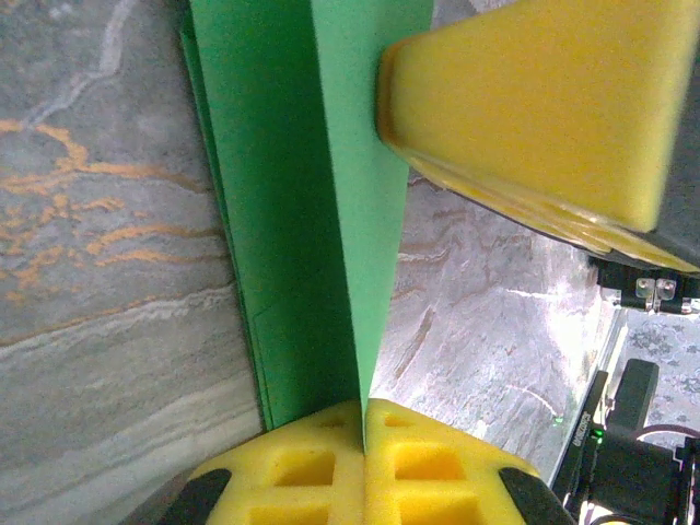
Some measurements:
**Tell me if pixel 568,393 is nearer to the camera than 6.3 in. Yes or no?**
no

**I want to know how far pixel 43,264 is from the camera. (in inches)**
around 1.9 in

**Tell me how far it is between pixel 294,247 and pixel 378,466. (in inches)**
around 1.5 in

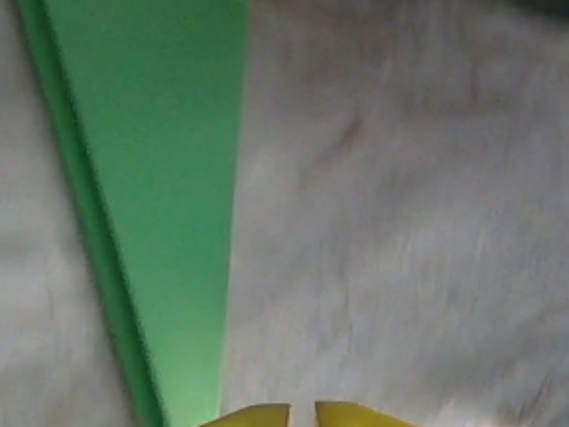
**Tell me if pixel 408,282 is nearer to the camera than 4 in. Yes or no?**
no

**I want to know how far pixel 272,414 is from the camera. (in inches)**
around 3.5 in

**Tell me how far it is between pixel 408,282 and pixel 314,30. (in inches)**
around 2.9 in

